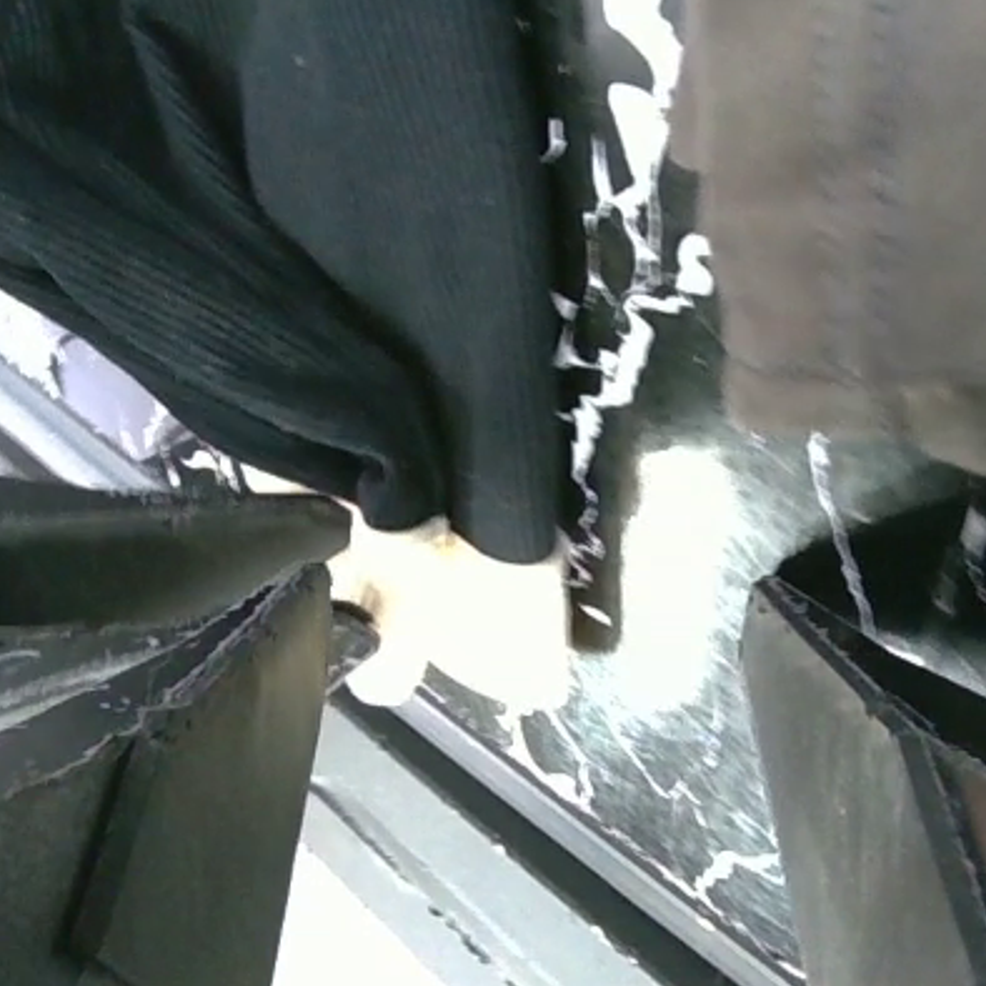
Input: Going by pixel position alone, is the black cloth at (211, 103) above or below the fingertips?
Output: above
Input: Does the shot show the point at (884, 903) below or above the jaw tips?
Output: below
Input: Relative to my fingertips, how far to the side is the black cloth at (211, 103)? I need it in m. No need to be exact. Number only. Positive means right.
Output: -0.05
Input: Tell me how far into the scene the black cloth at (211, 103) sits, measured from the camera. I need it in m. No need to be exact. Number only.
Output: 0.16
